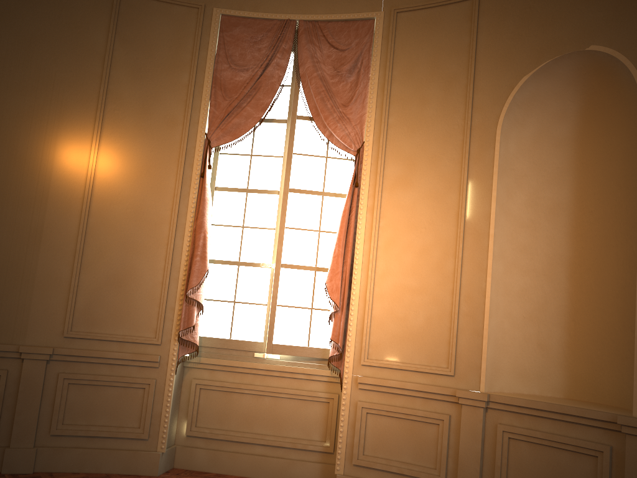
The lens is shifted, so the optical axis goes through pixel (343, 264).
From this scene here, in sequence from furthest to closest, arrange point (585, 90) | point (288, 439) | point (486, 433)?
point (288, 439) > point (585, 90) > point (486, 433)

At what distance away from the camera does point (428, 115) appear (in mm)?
4152

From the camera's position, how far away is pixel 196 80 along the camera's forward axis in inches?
178

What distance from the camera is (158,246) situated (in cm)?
434

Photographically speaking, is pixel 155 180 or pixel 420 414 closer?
pixel 420 414

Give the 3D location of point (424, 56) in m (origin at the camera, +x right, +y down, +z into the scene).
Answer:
(0.62, -1.60, 4.24)

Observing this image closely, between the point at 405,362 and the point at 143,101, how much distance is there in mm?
2912

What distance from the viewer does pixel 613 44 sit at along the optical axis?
3.42 meters

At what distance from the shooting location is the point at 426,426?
3.82m

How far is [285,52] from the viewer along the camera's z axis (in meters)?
4.56

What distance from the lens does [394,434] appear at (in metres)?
3.91

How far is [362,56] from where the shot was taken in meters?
4.44

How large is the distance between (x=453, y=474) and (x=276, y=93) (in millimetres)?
3208

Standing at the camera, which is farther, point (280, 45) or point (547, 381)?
point (280, 45)

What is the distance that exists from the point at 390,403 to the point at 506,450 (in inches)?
33.7

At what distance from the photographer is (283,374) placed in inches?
173

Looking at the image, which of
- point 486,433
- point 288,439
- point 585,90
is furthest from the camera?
point 288,439

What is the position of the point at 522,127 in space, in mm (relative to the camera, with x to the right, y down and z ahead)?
(1282, -982, 3969)

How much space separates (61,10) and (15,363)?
8.88 feet

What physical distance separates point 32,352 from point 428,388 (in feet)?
9.31

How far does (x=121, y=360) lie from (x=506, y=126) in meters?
3.31

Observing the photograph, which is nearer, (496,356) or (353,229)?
(496,356)

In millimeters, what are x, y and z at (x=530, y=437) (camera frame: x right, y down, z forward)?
(1147, 1067, 3396)
